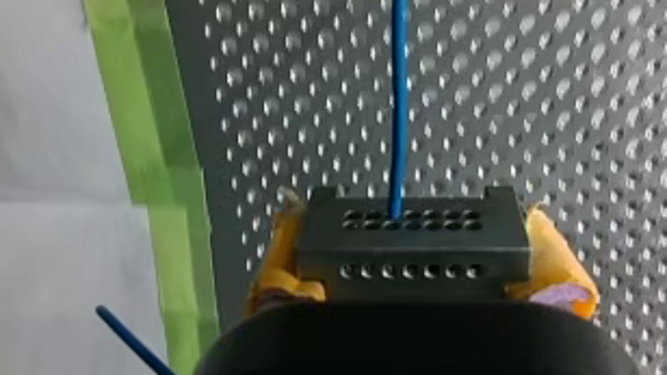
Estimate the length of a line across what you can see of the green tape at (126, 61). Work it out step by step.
True size ≈ 4.9 cm
Opposite edges: (114, 123), (186, 108)
Size in pixels = √((186 - 114)² + (123 - 108)²) = 74 px
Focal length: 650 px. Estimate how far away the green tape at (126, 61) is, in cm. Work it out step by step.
Depth = focal length · true size / size in pixels = 650 · 4.9 / 74 = 43.0 cm
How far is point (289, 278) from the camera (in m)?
0.116
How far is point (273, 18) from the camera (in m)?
0.390
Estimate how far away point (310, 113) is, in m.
0.406
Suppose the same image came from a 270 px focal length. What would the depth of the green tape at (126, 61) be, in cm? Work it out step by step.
Depth = focal length · true size / size in pixels = 270 · 4.9 / 74 = 17.9 cm
